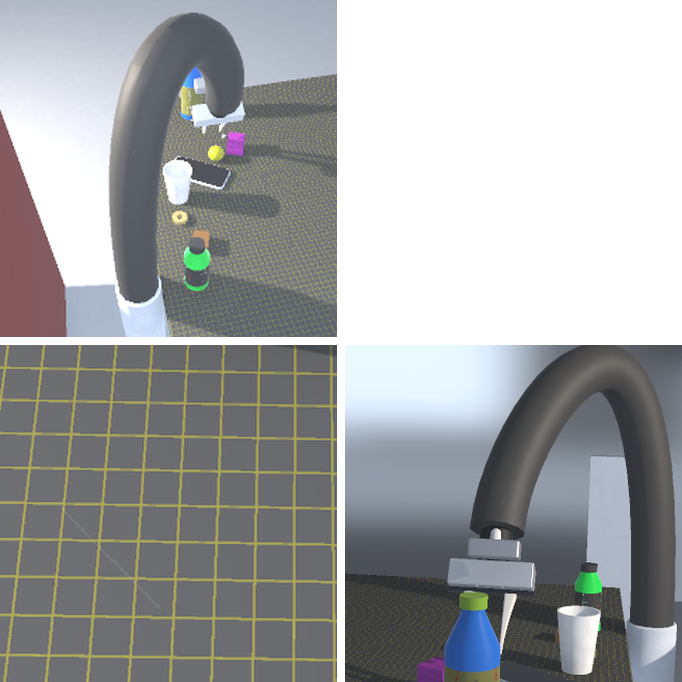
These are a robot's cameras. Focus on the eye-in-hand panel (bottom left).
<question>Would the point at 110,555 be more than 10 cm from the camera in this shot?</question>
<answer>Yep.</answer>
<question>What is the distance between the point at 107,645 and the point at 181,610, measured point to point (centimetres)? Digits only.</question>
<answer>2.2</answer>
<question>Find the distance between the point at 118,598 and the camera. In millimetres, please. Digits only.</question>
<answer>200</answer>
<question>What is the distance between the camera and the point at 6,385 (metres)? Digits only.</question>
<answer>0.230</answer>
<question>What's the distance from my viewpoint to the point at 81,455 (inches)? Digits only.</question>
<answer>8.6</answer>
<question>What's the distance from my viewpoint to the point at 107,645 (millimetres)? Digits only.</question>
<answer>195</answer>
